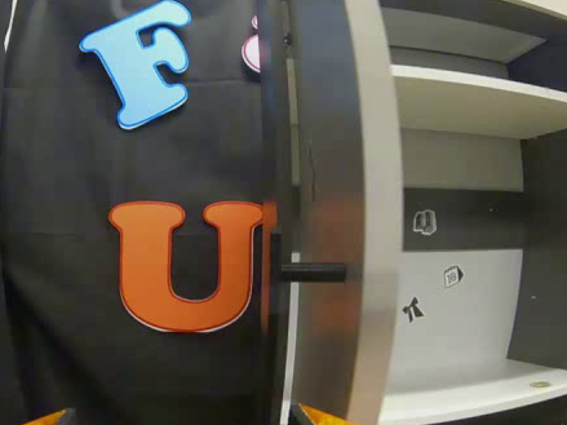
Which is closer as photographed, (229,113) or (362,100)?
(362,100)

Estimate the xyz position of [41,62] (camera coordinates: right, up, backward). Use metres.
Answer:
(-0.484, 0.374, -0.708)

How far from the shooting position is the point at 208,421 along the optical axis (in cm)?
74.1

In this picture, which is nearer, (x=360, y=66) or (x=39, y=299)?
(x=360, y=66)

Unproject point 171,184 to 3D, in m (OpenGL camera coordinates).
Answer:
(-0.210, 0.063, -0.756)

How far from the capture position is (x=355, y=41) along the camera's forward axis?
147mm

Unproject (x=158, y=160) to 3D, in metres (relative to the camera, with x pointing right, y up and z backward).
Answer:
(-0.235, 0.114, -0.755)

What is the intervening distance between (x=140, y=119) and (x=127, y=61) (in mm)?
151

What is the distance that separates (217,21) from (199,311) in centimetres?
68.1

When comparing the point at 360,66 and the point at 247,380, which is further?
the point at 247,380

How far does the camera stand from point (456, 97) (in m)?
0.448

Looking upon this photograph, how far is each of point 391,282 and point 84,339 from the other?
740 mm

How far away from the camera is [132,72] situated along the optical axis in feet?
2.472

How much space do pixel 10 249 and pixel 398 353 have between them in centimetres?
74.8

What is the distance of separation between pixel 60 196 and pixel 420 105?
0.647m

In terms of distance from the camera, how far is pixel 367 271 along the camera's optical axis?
14.3 centimetres

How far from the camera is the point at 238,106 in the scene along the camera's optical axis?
786 mm

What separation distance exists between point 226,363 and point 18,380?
0.439m

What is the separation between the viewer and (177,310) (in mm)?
741

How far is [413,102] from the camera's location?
0.483 metres

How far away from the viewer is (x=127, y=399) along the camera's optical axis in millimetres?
711
